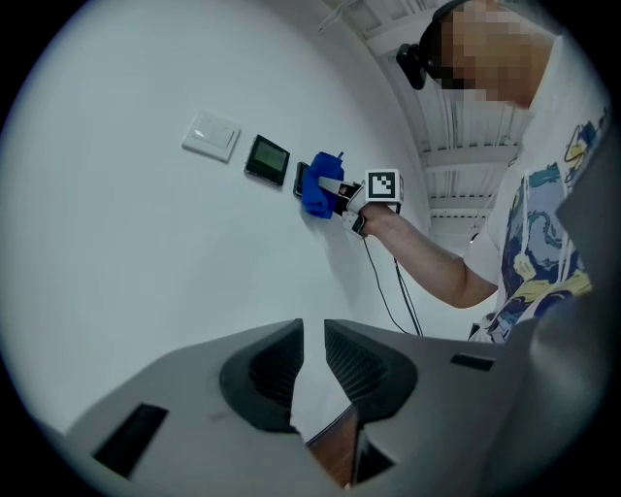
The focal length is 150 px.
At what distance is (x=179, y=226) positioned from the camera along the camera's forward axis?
0.620ft

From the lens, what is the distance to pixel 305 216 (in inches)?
14.40

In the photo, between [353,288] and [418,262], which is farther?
[353,288]

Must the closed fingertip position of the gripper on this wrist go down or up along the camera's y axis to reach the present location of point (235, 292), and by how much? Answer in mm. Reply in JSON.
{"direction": "down", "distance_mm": 33}

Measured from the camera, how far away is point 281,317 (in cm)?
32.7

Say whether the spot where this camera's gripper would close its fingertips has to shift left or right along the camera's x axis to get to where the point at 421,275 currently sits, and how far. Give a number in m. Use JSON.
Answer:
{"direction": "right", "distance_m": 0.232}

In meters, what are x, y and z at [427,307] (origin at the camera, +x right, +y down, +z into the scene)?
(1.940, 1.006, 1.992)

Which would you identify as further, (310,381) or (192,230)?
(310,381)

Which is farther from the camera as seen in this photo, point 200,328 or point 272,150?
point 272,150

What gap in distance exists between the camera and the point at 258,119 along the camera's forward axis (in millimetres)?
256

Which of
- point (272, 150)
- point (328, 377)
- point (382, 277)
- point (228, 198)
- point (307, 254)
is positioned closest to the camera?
point (228, 198)

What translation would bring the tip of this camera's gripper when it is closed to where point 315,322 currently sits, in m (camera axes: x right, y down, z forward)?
(0.003, 0.168, 0.292)

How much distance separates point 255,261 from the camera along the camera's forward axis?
283 mm

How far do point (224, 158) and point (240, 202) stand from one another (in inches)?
3.44

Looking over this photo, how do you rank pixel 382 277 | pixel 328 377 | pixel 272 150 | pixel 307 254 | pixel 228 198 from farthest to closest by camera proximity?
pixel 382 277
pixel 328 377
pixel 307 254
pixel 272 150
pixel 228 198

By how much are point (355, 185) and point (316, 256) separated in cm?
20.5

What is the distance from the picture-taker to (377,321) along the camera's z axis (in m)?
0.747

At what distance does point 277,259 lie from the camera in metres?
0.318

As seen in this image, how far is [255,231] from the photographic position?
0.281 meters

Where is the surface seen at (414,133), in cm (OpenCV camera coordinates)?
(147.4, -164.2, 152.4)

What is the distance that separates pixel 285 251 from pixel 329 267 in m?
0.161

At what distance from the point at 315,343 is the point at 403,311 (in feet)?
3.802

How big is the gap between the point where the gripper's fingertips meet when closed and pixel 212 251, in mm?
221

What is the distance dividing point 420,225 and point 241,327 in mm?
2389

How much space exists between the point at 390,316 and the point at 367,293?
0.499 metres

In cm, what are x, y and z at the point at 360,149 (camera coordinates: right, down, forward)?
(21.4, -43.3, 56.2)

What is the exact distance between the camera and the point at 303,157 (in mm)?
351
